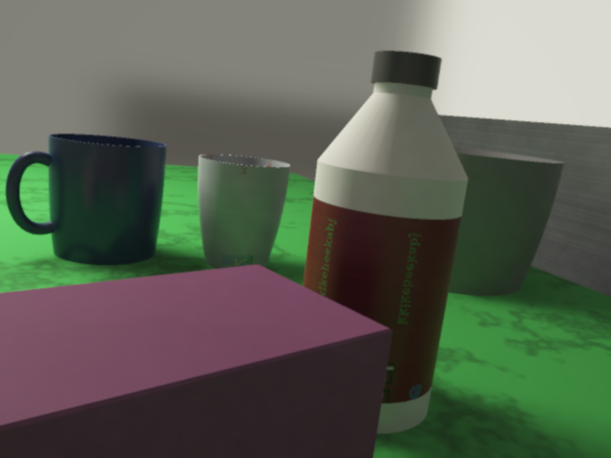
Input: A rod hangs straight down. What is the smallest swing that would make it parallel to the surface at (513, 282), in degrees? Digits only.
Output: 12
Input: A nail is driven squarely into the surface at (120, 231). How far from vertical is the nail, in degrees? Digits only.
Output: 86
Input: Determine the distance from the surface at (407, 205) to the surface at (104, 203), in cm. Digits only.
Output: 27.9
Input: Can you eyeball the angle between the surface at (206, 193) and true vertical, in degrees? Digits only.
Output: 4
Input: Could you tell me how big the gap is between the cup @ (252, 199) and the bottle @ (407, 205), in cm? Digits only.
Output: 15.7
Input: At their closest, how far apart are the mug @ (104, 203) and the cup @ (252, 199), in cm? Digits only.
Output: 2.8
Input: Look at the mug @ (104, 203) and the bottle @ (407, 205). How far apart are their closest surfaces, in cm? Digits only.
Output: 20.7
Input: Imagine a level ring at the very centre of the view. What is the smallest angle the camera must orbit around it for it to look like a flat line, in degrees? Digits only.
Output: 12
